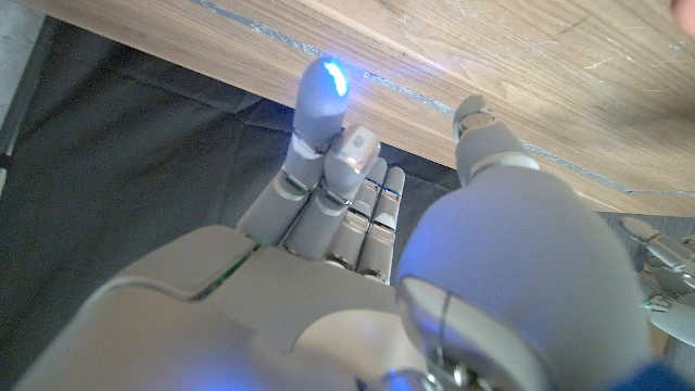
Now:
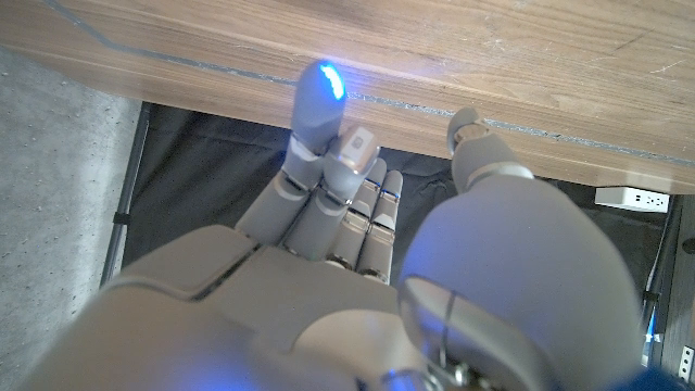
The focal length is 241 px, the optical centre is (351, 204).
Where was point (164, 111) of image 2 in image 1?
[74, 33]
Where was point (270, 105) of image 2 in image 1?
[215, 49]
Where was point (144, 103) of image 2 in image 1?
[48, 19]
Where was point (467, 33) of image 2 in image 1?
out of view
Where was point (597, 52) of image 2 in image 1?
[545, 33]
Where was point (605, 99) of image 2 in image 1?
[544, 94]
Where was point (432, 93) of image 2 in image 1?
[392, 61]
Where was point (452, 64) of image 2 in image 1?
[412, 23]
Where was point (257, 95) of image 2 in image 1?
[198, 30]
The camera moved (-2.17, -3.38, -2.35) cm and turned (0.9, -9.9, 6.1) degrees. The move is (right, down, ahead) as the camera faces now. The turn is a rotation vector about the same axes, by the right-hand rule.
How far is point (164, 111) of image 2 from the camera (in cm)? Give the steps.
Match in image 1: (74, 33)
Lens distortion: small, but non-square pixels can throw off triangulation
Estimated depth ≈ 59.3 cm
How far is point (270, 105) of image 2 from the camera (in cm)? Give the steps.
Match in image 1: (215, 49)
Lens distortion: small, but non-square pixels can throw off triangulation
Estimated depth ≈ 45.4 cm
